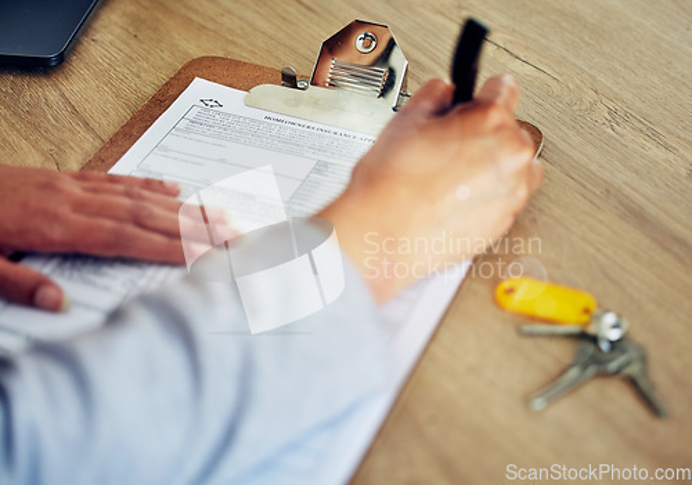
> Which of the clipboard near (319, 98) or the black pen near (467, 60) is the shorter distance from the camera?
the black pen
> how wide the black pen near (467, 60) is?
12 millimetres
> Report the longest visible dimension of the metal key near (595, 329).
52 millimetres
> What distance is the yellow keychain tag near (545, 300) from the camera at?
442 millimetres
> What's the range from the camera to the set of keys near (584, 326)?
435 millimetres
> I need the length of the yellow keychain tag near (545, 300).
49 millimetres
